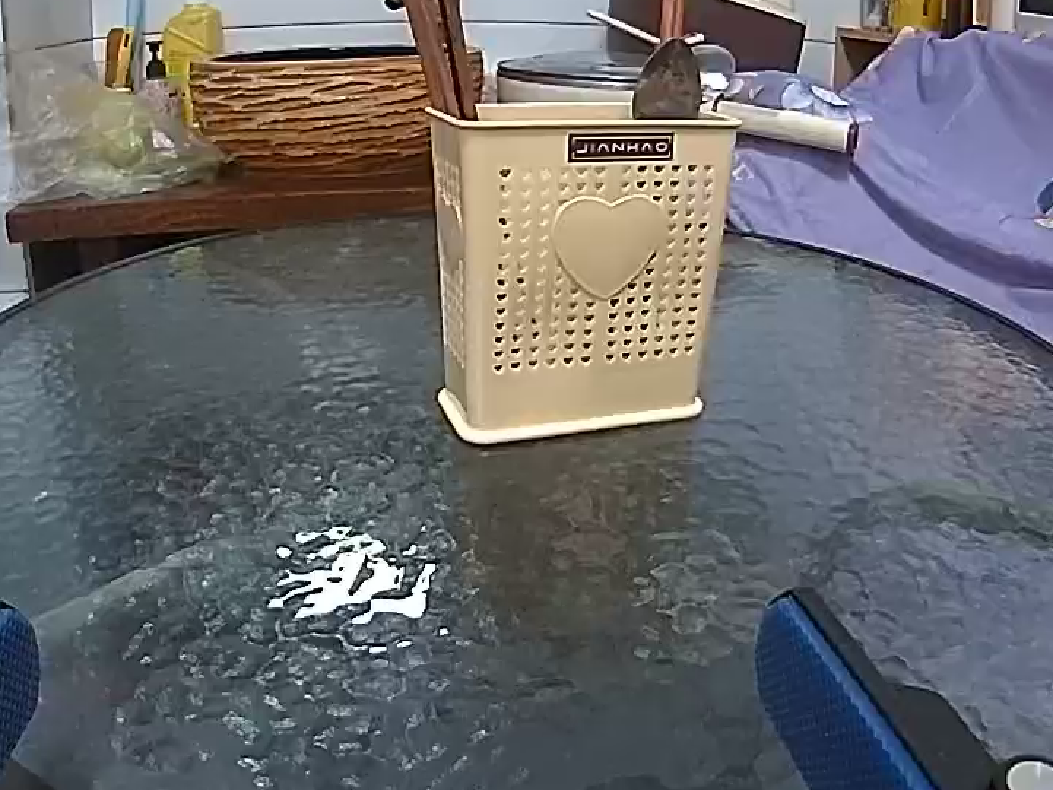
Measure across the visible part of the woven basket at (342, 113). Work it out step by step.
True span ≈ 13.8 cm
Opposite edges: (308, 52), (314, 168)
Apparent span = sqrt((314 - 308)^2 + (168 - 52)^2) = 116 px
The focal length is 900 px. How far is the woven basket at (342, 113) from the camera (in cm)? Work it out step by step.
Distance from the camera = focal length * true span / apparent span = 900 * 13.8 / 116 = 107.1 cm
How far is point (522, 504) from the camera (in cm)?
39.0
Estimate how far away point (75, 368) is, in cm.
53.8
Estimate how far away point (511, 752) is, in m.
0.253
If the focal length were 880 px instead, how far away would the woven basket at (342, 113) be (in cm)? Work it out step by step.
Distance from the camera = focal length * true span / apparent span = 880 * 13.8 / 116 = 104.7 cm
